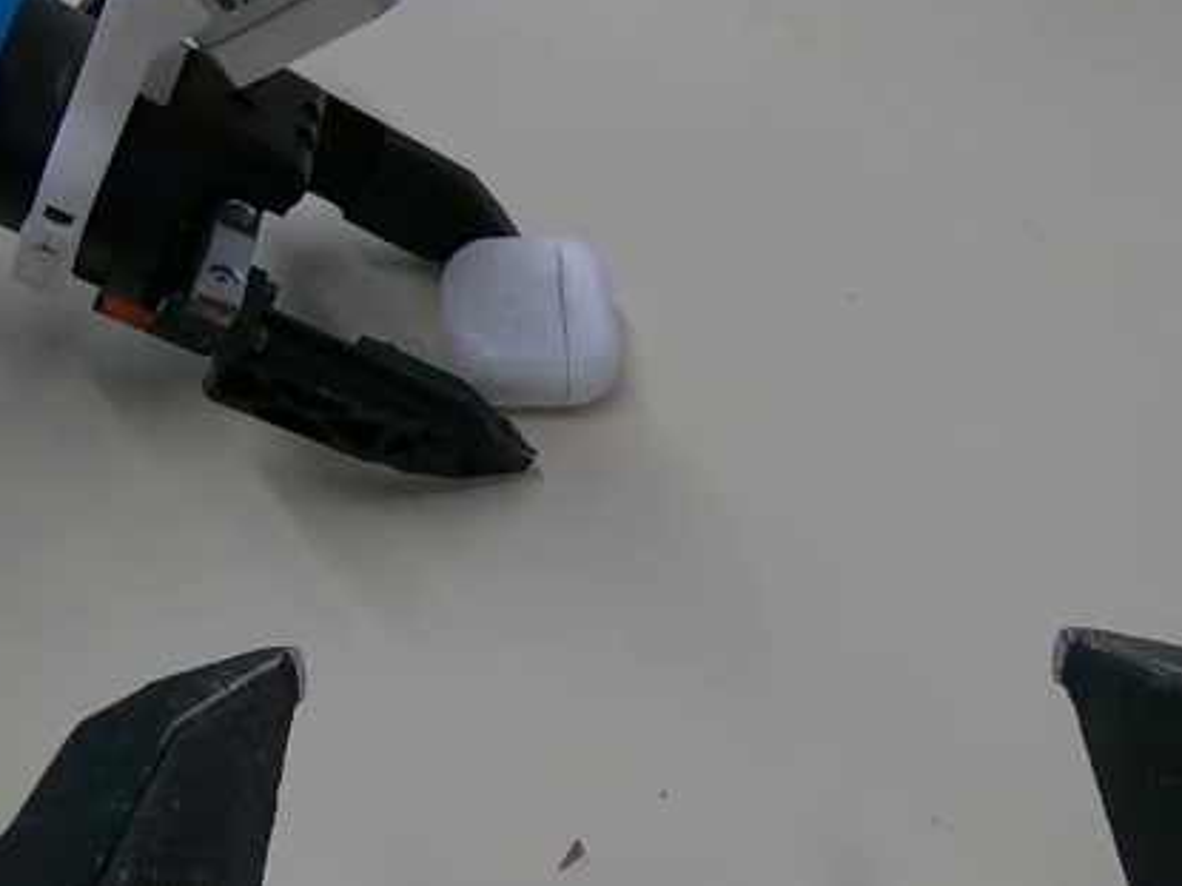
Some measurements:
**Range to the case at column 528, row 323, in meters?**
0.279 m

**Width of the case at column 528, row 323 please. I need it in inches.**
1.8 in

